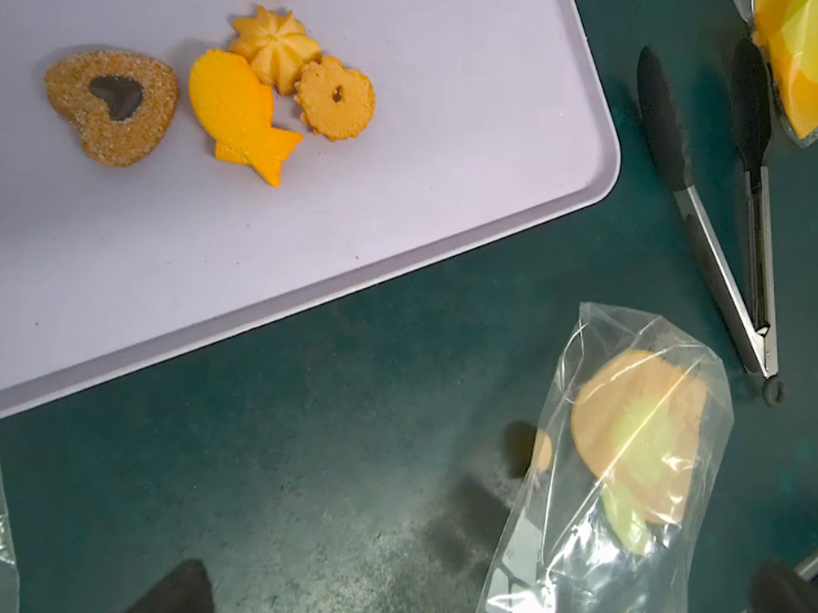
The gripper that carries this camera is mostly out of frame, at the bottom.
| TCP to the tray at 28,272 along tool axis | 149 mm |
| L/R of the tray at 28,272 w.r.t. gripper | left |
